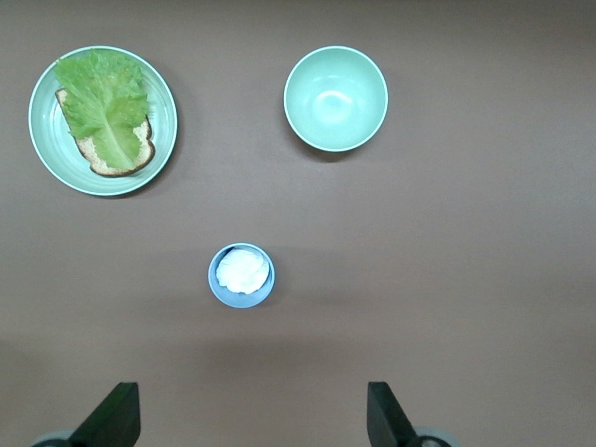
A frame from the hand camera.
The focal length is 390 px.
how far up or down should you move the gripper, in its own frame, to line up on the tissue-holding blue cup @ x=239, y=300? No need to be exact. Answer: 5 cm down
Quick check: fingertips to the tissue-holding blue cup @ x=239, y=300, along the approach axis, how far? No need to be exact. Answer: About 37 cm
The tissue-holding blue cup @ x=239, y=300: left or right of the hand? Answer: Left
